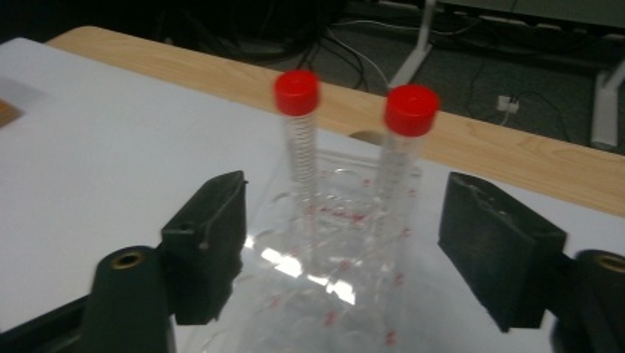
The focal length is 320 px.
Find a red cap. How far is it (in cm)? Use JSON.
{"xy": [413, 99], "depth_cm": 12.7}
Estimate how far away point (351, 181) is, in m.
0.264
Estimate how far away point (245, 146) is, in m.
0.298
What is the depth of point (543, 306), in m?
0.069
